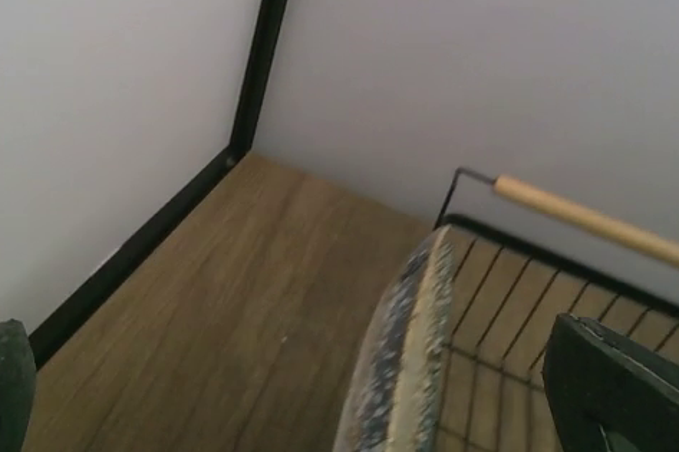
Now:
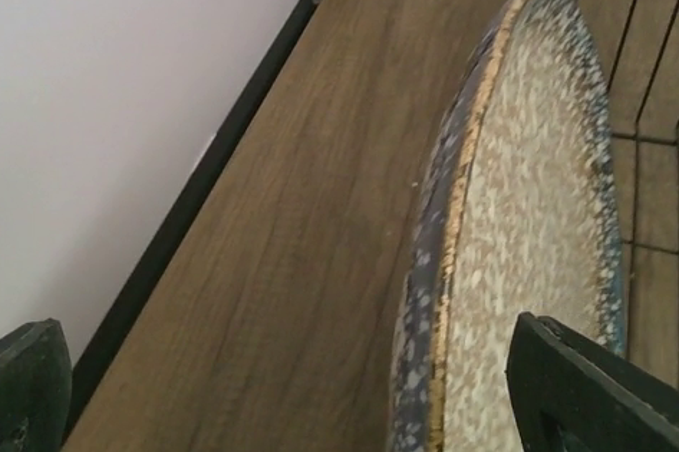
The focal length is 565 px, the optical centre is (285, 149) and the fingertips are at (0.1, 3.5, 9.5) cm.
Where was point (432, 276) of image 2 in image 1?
[396, 361]
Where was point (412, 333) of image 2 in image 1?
[380, 390]
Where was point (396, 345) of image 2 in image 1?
[362, 400]
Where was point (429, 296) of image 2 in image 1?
[394, 371]
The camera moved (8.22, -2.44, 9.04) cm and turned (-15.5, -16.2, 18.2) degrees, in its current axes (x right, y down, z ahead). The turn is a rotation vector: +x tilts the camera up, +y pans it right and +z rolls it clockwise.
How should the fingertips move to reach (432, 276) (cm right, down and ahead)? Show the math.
Same point in image 1: (396, 361)
Lens distortion: small
Corrected for the turn = (396, 361) rotated by (15.5, 16.2, -18.2) degrees = (606, 142)
Shift in x = 606 − 432 = 174 px
Pixels from centre = 606 − 285 = 321 px
Depth = (focal length × move right − pixels from centre × move ahead) / shift = (565 × 8.22 − 321 × 9.04) / 174 = (4644.3 − 2901.84) / 174 = 1742.46 / 174 = 10.0 cm
Right of the camera = (x − centre x) × depth / focal length = (432 − 285) × 10.0 / 565 = 2.6 cm
Down from the camera = (y − centre y) × depth / focal length = (276 − 149) × 10.0 / 565 = 2.2 cm
Offset = (right, down, depth) − fingertips = (2.6, 2.2, 10.0) − (0.1, 3.5, 9.5) = (2.5, -1.3, 0.5) cm
If I closed now, would that point be between the fingertips? maybe
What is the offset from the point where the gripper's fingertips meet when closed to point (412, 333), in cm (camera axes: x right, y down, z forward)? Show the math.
Same point in image 1: (380, 390)
Lens distortion: small
Corrected for the turn = (380, 390) rotated by (15.5, 16.2, -18.2) degrees = (594, 174)
Shift in x = 594 − 412 = 182 px
Pixels from centre = 594 − 285 = 309 px
Depth = (focal length × move right − pixels from centre × move ahead) / shift = (565 × 8.22 − 309 × 9.04) / 182 = (4644.3 − 2793.36) / 182 = 1850.94 / 182 = 10.2 cm
Right of the camera = (x − centre x) × depth / focal length = (412 − 285) × 10.2 / 565 = 2.3 cm
Down from the camera = (y − centre y) × depth / focal length = (333 − 149) × 10.2 / 565 = 3.3 cm
Offset = (right, down, depth) − fingertips = (2.3, 3.3, 10.2) − (0.1, 3.5, 9.5) = (2.2, -0.2, 0.7) cm
If I closed now, would that point be between the fingertips? maybe
